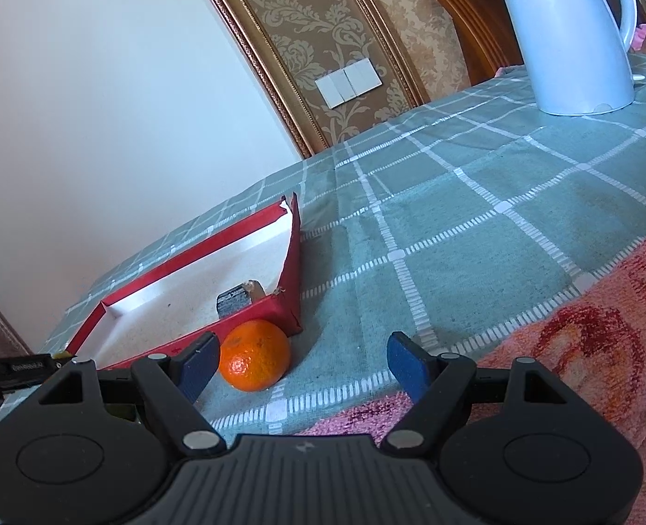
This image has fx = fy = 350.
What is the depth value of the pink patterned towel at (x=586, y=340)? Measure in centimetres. Looks like 10.5 centimetres.
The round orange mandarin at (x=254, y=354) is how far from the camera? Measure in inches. Close to 7.3 inches.
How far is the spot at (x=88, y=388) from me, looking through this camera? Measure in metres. Its depth is about 0.066 metres.
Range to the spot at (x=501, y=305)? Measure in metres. Maybe 0.166 metres.
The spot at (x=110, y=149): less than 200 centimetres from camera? Yes.
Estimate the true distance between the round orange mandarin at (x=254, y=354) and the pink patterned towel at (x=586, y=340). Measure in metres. Looks like 0.165 metres.
